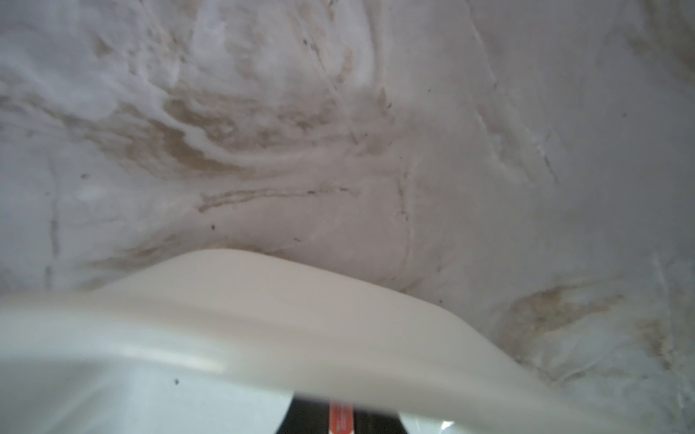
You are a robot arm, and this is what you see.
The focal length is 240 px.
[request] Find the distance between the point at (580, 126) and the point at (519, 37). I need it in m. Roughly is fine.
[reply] About 0.04 m
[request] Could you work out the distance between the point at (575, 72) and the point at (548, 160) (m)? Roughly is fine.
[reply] About 0.03 m
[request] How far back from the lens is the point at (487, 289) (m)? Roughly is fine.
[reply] About 0.11 m
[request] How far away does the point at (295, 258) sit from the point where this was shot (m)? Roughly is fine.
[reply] About 0.09 m
